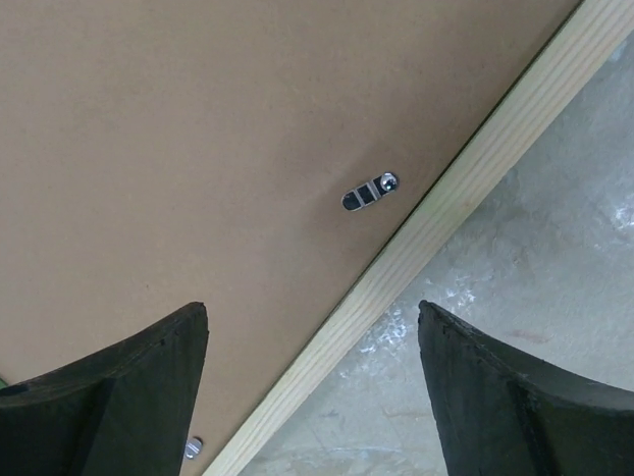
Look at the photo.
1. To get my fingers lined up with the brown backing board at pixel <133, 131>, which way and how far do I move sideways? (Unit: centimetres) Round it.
9 left
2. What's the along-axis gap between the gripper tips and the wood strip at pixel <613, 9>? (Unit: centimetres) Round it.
6
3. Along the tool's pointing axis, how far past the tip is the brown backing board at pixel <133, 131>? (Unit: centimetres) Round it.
10
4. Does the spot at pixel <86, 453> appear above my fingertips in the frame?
no
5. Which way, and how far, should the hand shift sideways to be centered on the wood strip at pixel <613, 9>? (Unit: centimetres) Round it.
9 right
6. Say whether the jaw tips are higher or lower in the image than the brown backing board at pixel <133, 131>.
lower
